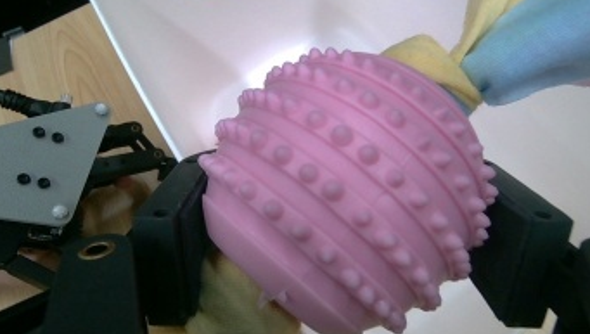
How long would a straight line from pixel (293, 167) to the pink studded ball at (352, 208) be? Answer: Close to 0.012 meters.
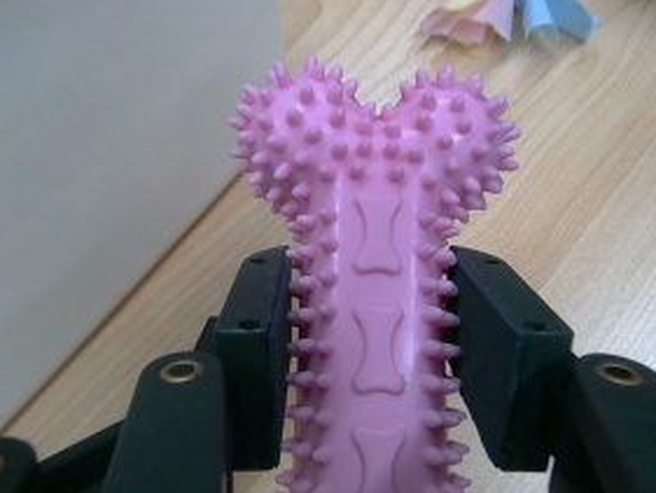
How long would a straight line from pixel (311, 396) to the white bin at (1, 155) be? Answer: Close to 0.089 meters.
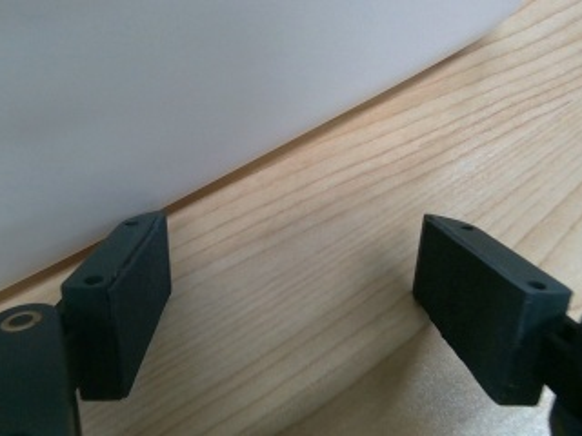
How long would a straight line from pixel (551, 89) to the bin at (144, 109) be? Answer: Close to 0.149 meters.
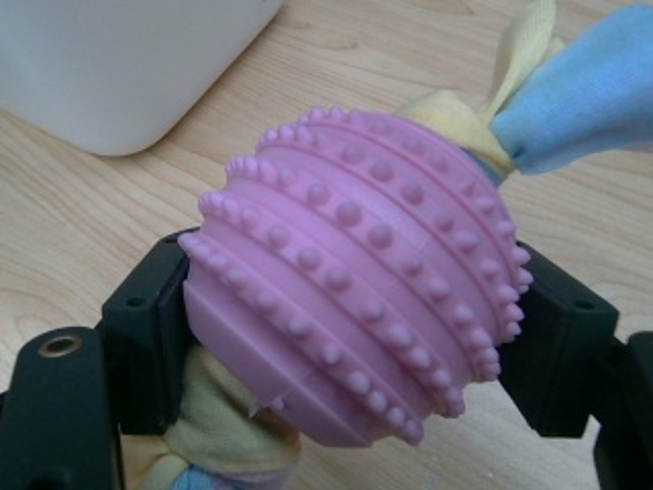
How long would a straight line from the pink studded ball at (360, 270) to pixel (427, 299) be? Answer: Close to 0.010 meters.
